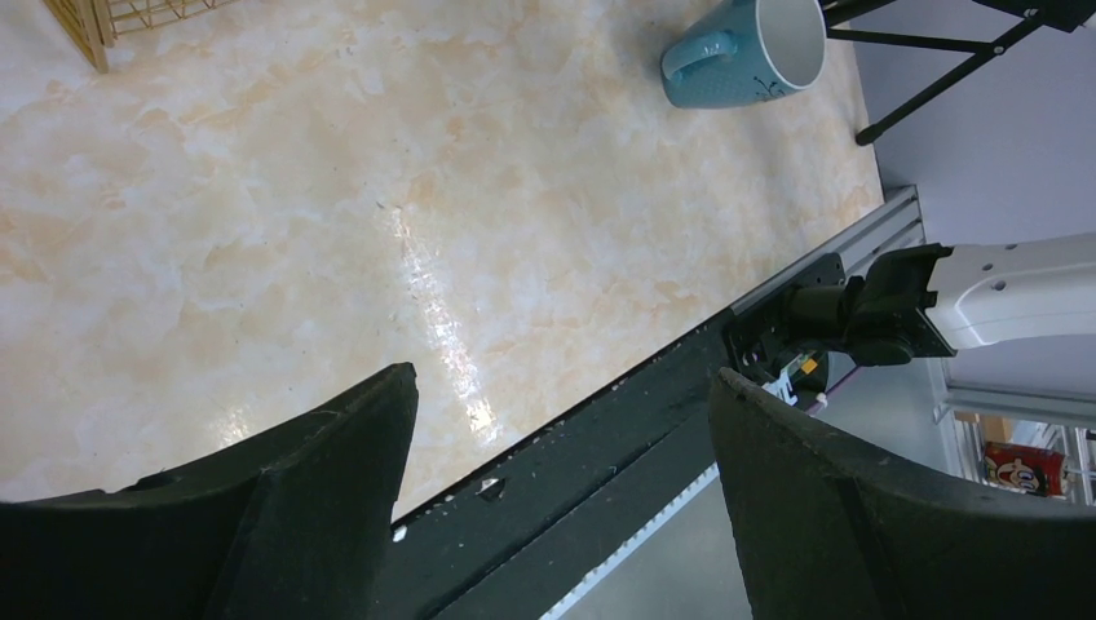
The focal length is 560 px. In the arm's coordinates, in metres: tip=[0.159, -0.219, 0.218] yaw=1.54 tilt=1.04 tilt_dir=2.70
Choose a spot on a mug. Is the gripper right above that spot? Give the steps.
Mug: at (747, 57)
Where the gripper would land: (353, 355)
Gap right in the image ≈ 0.228 m
Gap up in the image ≈ 0.200 m
Image right, in the arm's axes = (cos(yaw), sin(yaw)) = (cos(1.54), sin(1.54)) = (0.031, 1.000)
Image up, in the arm's axes = (-sin(yaw), cos(yaw)) = (-1.000, 0.031)
Move = gap right × image right + gap up × image up = 0.228 × (0.031, 1.000) + 0.200 × (-1.000, 0.031) = (-0.193, 0.234) m
New position = tip + move = (0.159, -0.219) + (-0.193, 0.234) = (-0.034, 0.015) m
Distance to move = √((-0.193)² + 0.234²) = 0.303 m
Lined up (within 0.02 m)? 0.303 ≥ 0.02, so no
